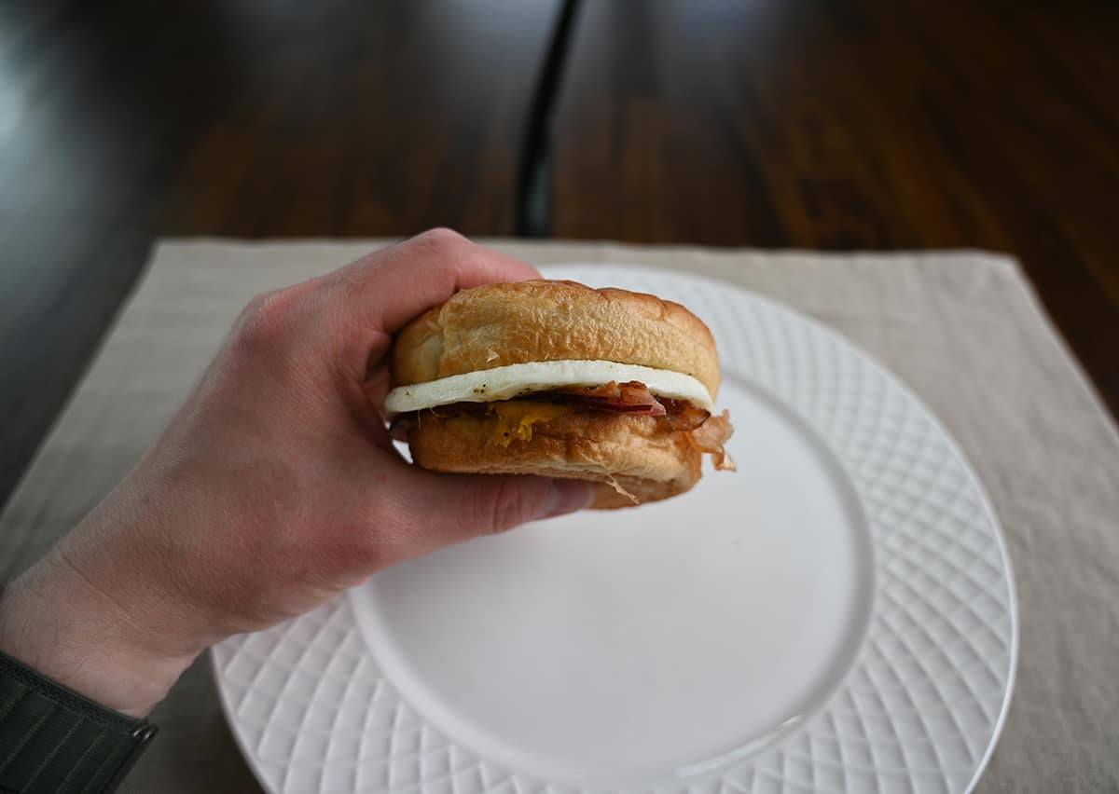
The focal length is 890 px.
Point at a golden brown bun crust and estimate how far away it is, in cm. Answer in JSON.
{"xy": [553, 332], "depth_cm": 24.7}
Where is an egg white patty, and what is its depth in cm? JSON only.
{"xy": [542, 382], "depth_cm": 24.8}
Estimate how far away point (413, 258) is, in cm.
28.4
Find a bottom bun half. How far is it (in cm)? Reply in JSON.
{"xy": [567, 454], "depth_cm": 25.0}
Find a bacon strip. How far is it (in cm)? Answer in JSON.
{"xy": [616, 401], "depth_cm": 25.3}
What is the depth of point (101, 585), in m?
0.260
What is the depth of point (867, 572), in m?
0.316
